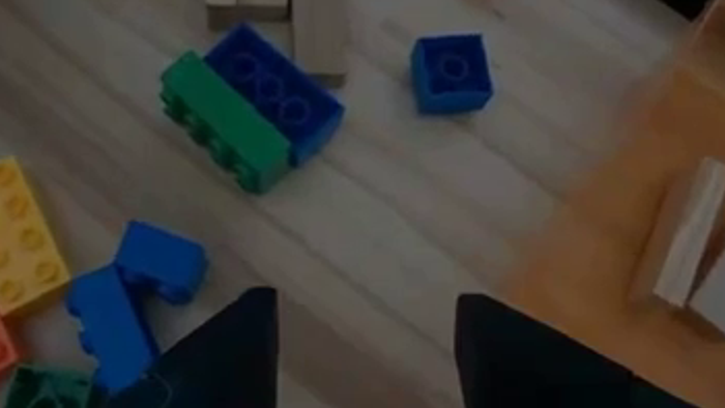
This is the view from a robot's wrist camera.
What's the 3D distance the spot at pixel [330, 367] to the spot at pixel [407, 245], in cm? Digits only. 6.6
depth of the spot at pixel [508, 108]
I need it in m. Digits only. 0.342
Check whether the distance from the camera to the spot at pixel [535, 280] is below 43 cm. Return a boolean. true
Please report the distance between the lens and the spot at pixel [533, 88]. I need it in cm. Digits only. 34.7
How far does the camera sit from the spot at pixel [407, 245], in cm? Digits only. 31.5
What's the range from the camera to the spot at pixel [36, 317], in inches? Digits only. 11.0
